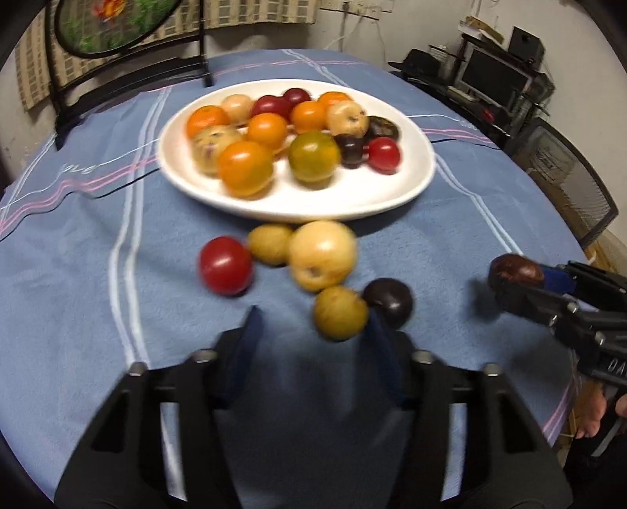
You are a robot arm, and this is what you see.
depth separation the surface at 293,248 to the surface at 335,153:
4.4 centimetres.
depth separation the surface at 145,211 to the surface at 330,120:
3.8 centimetres.
depth separation the surface at 386,325 to the surface at 307,141:
5.8 centimetres.
the surface at 342,418 depth from viewpoint:
9.6 centimetres.
distance the surface at 145,211 to the surface at 342,418:
19.9 centimetres.
